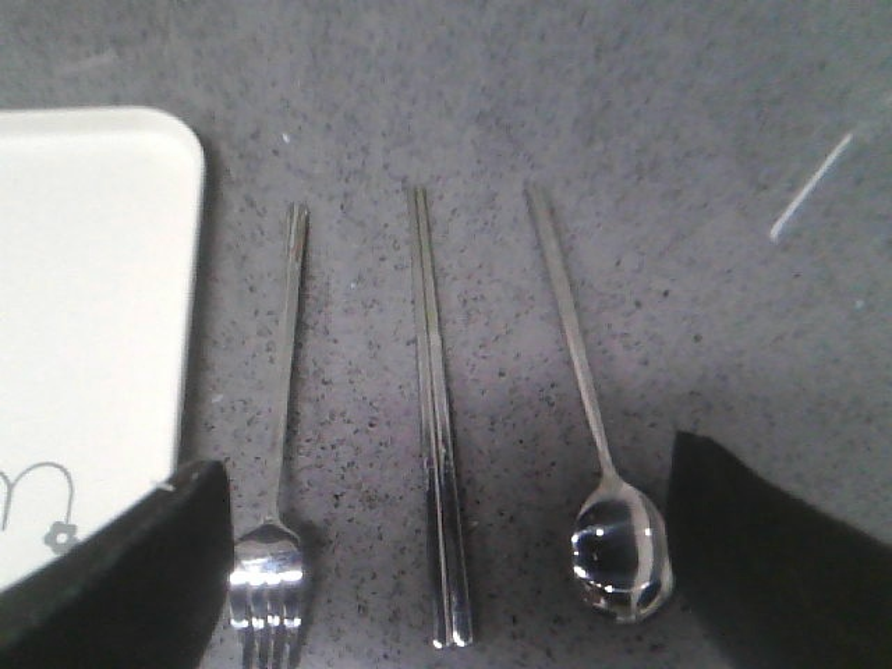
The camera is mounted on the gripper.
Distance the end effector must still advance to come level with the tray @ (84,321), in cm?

Roughly 16.2 centimeters

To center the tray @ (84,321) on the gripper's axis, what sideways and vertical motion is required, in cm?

Left 14.9 centimeters; down 2.8 centimeters

